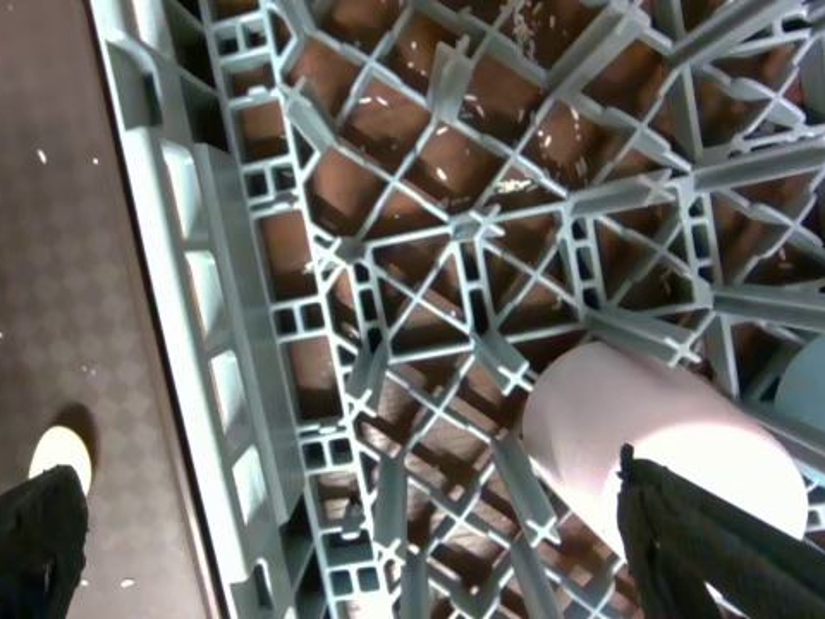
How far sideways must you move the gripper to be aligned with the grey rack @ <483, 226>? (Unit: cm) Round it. 6 right
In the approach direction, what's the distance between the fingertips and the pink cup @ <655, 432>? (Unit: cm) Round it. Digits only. 7
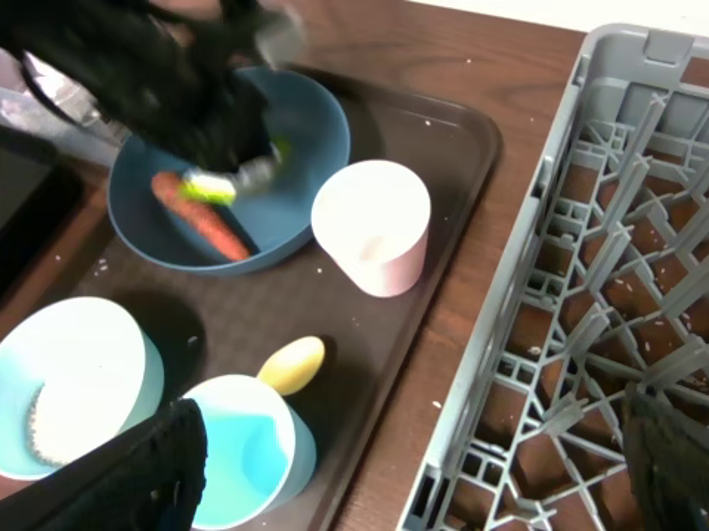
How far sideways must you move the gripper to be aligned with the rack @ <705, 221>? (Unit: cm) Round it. 20 right
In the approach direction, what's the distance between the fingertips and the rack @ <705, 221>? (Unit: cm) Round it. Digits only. 23
